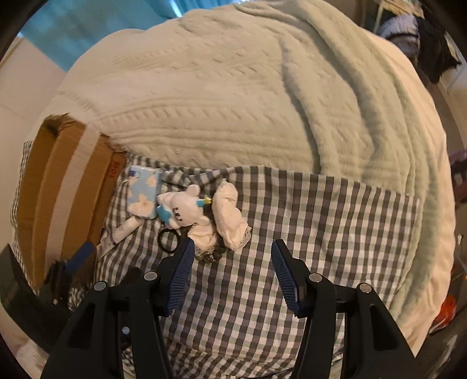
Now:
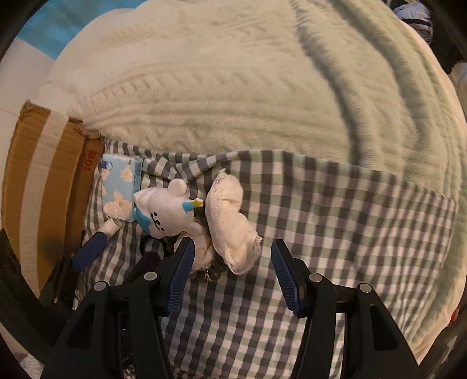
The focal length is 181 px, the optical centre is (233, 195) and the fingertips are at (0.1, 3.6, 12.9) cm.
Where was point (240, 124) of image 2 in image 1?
[235, 148]
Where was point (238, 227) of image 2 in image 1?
[234, 215]
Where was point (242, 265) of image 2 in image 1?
[237, 246]
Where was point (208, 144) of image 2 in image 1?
[213, 161]
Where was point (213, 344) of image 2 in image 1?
[214, 318]
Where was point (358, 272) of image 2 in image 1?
[326, 254]
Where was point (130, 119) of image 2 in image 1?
[152, 140]
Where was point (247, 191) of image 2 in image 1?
[240, 195]
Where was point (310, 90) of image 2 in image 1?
[284, 122]
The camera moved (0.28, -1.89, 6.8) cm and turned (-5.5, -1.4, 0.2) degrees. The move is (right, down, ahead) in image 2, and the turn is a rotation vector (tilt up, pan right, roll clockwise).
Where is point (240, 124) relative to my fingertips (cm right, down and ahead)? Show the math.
In image 1: (235, 148)
Lens distortion: small
With the camera's turn undone = (235, 148) rotated by (5.5, 1.4, -0.2) degrees = (239, 129)
Parallax in y = 129 - 124 = 5 px, too small to triangulate
Depth by eye ≈ 14.1 cm
Right of the camera ≈ 0.6 cm
Down from the camera ≈ -5.9 cm
Offset = (right, down, depth) - fingertips = (0.6, -5.9, 14.1) - (0.1, 3.6, 12.9) = (0.5, -9.5, 1.2) cm
If I closed now, would that point be between the fingertips? no
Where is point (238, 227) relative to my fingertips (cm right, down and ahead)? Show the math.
In image 1: (234, 215)
Lens distortion: small
With the camera's turn undone = (234, 215) rotated by (5.5, 1.4, -0.2) degrees = (238, 198)
Parallax in y = 198 - 227 = -29 px
Pixels from centre = 198 - 195 = 3 px
Depth = (focal length × move down - pixels from centre × move ahead) / parallax = (181 × (-1.89) - 3 × 6.8) / (-29) = (-342.09 - 20.4) / (-29) = -362.49 / (-29) = 12.5 cm
Right of the camera = (x - centre x) × depth / focal length = (238 - 233) × 12.5 / 181 = 0.3 cm
Down from the camera = (y - centre y) × depth / focal length = (227 - 195) × 12.5 / 181 = 2.2 cm
Offset = (right, down, depth) - fingertips = (0.3, 2.2, 12.5) - (0.1, 3.6, 12.9) = (0.2, -1.4, -0.4) cm
If I closed now, would that point be between the fingertips? maybe
